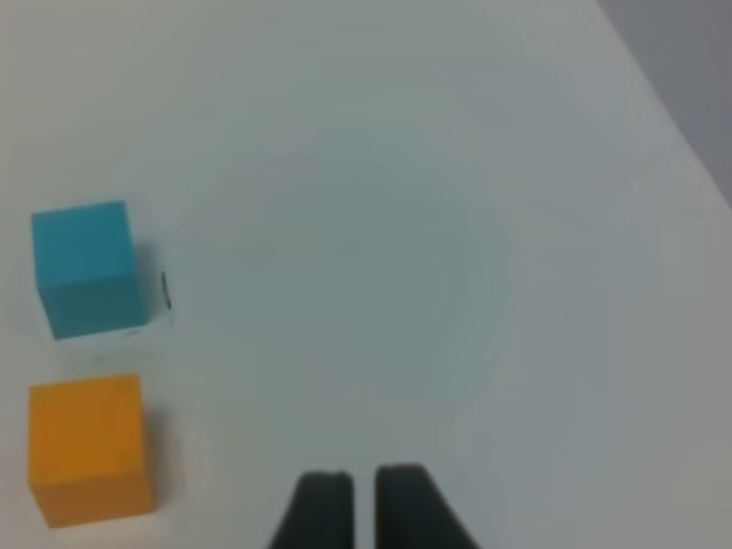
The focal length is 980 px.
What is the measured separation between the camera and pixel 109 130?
1.668 ft

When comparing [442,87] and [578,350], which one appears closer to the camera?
[578,350]

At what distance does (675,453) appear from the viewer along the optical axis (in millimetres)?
407

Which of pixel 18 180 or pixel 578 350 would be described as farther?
pixel 18 180

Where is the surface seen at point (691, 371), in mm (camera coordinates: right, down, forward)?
(141, 42, 434)

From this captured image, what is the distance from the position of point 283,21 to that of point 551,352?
10.46 inches

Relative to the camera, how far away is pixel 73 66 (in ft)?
1.769

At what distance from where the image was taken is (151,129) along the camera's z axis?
0.511m

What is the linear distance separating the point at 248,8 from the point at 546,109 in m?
0.187

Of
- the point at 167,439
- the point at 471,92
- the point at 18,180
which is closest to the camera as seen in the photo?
the point at 167,439

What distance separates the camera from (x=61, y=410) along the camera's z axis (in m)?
0.359

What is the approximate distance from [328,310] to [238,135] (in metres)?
0.124

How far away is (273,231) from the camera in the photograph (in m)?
0.471

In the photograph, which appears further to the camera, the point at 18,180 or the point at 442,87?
the point at 442,87

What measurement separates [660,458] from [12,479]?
0.259 metres

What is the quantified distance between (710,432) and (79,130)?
33.7 centimetres

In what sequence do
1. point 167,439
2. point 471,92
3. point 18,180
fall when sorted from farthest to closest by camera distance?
point 471,92
point 18,180
point 167,439

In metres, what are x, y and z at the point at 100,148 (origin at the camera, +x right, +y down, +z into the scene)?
(-0.137, -0.065, 0.500)

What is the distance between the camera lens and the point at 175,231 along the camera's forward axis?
467 millimetres

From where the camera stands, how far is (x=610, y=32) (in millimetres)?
586

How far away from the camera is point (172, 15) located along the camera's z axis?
0.574 metres

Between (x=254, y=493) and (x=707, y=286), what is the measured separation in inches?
9.15

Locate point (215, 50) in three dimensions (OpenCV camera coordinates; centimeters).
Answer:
(-8.6, -12.8, 55.6)
